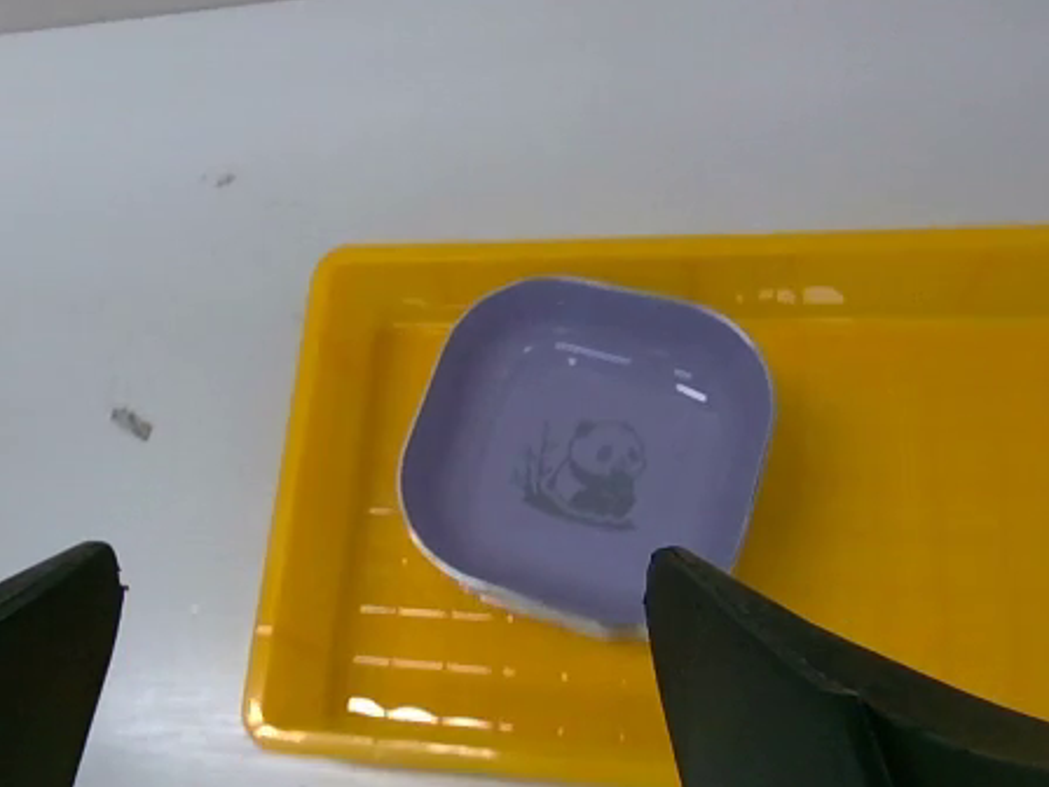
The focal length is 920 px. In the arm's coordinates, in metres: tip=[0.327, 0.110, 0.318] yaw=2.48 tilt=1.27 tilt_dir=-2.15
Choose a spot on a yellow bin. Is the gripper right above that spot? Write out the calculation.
Yellow bin: at (947, 514)
Going straight down, the gripper lands at: (570, 732)
Error right in the image: about 0.174 m
Error up in the image: about 0.091 m
Image right, in the arm's axes = (cos(yaw), sin(yaw)) = (cos(2.48), sin(2.48)) = (-0.789, 0.614)
Image up, in the arm's axes = (-sin(yaw), cos(yaw)) = (-0.614, -0.789)
Move = error right * image right + error up * image up = 0.174 * (-0.789, 0.614) + 0.091 * (-0.614, -0.789) = (-0.193, 0.035) m
Target = tip + move = (0.327, 0.110) + (-0.193, 0.035) = (0.134, 0.145) m
Length of the move = sqrt((-0.193)^2 + 0.035^2) = 0.196 m
Lined up (within 0.02 m)? 0.196 >= 0.02, so no
